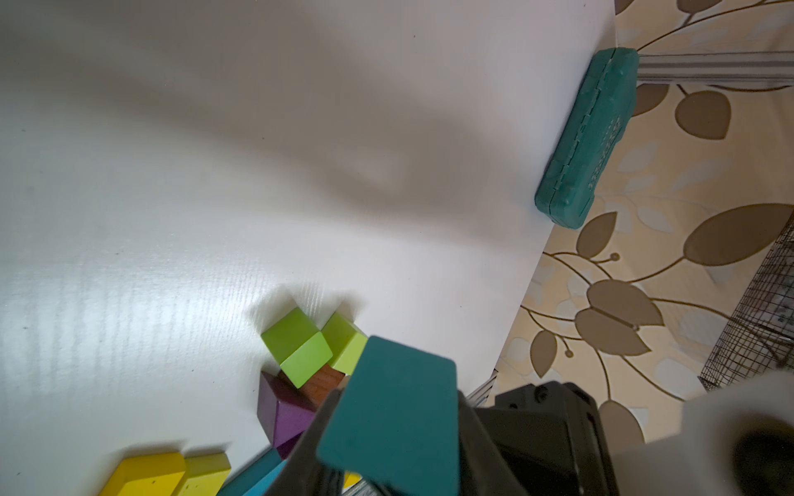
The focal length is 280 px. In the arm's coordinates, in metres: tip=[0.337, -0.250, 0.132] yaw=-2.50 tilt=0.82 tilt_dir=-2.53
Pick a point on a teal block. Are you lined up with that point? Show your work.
Teal block: pixel (365, 435)
Where the gripper would land if lowered straight down: (254, 271)
Error right in the picture ≈ -0.021 m (measured in the arm's xy plane; from this camera angle, the point appears right of the landing spot)
Error up in the picture ≈ 0.021 m (measured in the arm's xy plane; from this camera angle, the point appears below the landing spot)
Picture right, in the arm's axes = (cos(yaw), sin(yaw)) = (cos(-2.50), sin(-2.50)) = (-0.801, -0.598)
Picture up, in the arm's axes = (-sin(yaw), cos(yaw)) = (0.598, -0.801)
Move = error right × picture right + error up × picture up = -0.021 × (-0.801, -0.598) + 0.021 × (0.598, -0.801) = (0.029, -0.004) m
Goal = tip + move = (0.337, -0.250) + (0.029, -0.004) = (0.366, -0.254) m
Length of the move = √(0.029² + (-0.004)²) = 0.029 m
Lined up (within 0.02 m)? 0.029 ≥ 0.02, so no
